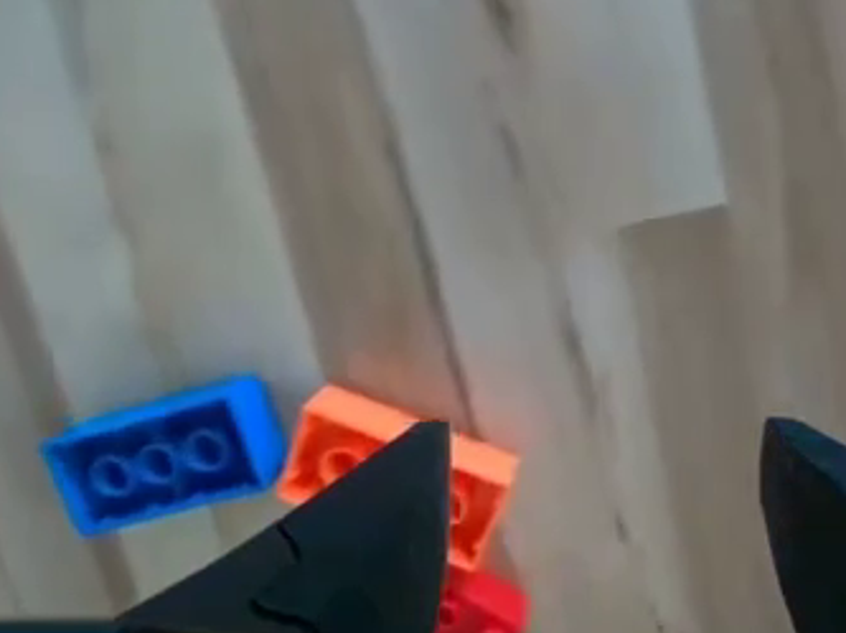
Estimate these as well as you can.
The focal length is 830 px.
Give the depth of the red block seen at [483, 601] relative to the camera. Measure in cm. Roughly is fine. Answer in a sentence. Seen from the camera, the red block seen at [483, 601] lies at a depth of 26 centimetres.
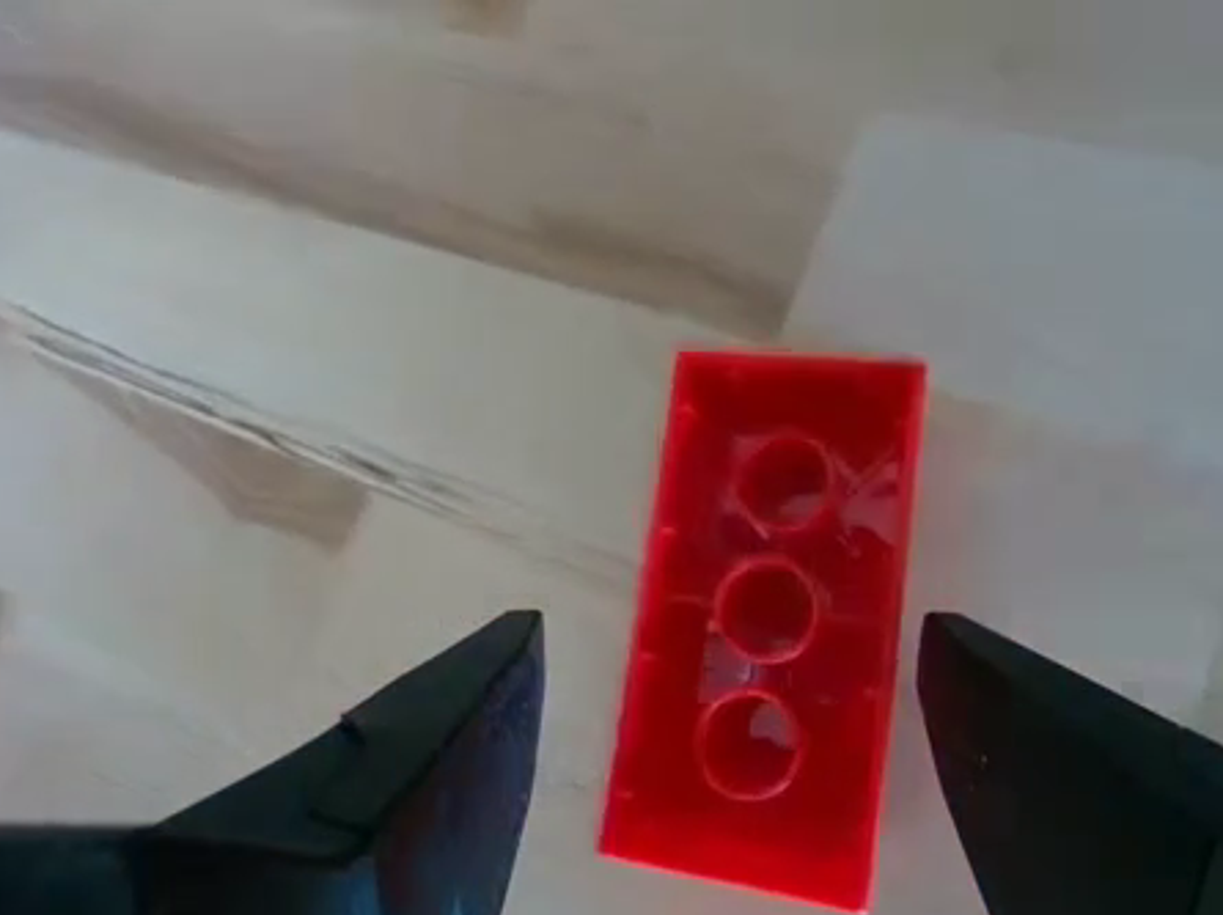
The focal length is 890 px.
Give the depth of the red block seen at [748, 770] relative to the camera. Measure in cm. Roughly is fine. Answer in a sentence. Seen from the camera, the red block seen at [748, 770] lies at a depth of 10 centimetres.
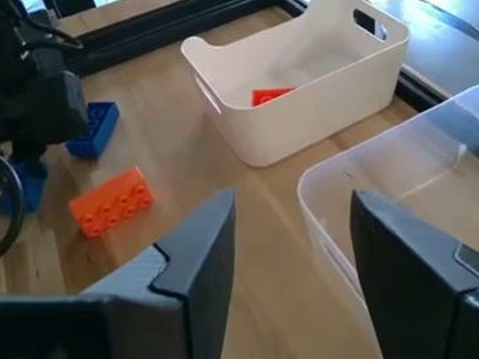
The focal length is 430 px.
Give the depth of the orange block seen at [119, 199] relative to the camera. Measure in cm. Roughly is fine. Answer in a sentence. Seen from the camera, the orange block seen at [119, 199] lies at a depth of 37 centimetres.
